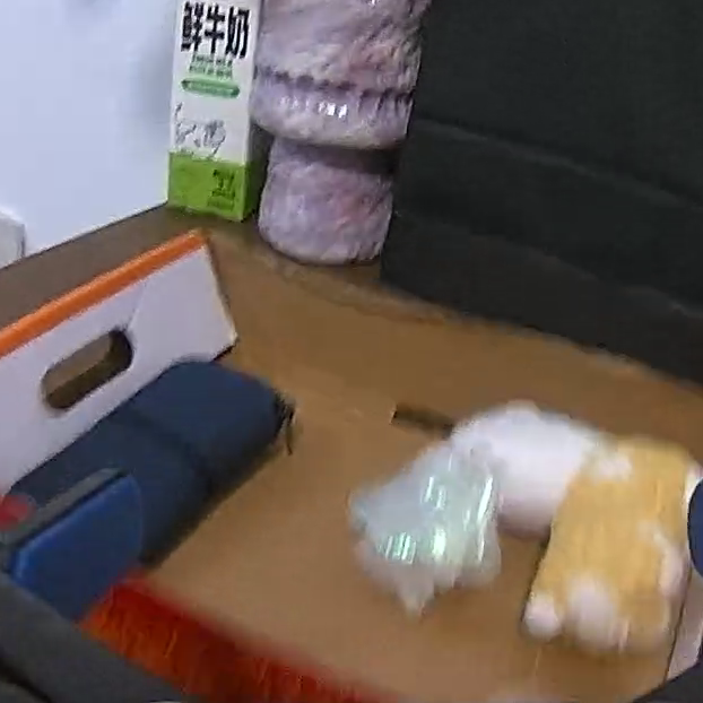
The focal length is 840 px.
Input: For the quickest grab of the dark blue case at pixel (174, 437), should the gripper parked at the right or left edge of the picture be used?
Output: Left
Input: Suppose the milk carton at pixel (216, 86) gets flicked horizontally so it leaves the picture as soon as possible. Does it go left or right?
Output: Left
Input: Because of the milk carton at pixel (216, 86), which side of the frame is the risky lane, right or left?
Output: Left
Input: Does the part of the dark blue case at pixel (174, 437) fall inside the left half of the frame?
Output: Yes
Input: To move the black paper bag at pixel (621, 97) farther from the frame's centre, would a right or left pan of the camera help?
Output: Left
